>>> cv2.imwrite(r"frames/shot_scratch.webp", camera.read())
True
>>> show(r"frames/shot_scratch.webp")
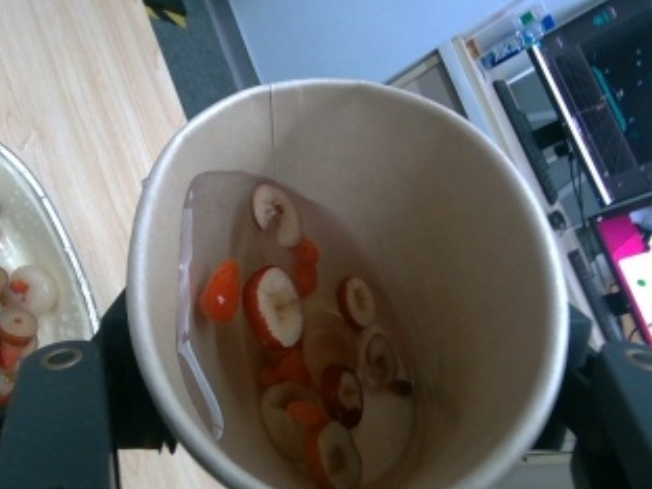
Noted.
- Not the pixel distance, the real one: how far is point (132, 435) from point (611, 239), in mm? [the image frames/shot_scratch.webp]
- 1806 mm
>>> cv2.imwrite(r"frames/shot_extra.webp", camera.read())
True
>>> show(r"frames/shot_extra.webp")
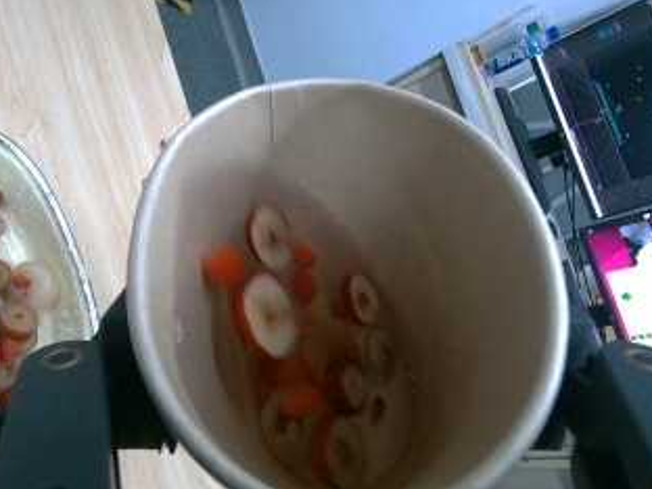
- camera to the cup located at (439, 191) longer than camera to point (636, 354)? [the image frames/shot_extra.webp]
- yes
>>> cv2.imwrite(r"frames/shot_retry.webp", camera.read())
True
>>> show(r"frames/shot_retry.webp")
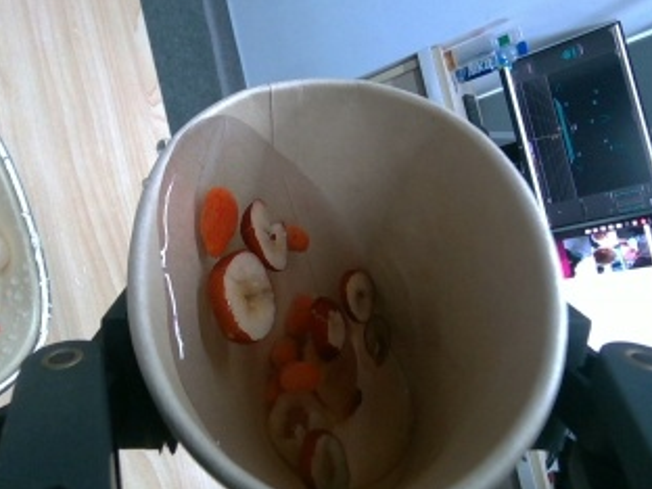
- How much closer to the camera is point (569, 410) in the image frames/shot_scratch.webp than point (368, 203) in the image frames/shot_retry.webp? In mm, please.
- 43 mm
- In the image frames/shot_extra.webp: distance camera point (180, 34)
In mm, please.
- 1472 mm
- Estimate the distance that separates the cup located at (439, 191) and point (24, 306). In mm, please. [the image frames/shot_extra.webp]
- 185 mm
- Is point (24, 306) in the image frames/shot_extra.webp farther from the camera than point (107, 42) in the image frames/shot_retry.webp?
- no
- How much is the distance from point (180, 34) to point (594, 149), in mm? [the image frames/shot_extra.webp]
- 1428 mm
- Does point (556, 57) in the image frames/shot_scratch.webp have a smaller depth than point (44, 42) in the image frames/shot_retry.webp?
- no
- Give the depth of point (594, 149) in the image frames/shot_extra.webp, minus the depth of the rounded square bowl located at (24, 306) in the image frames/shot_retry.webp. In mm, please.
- 1387 mm
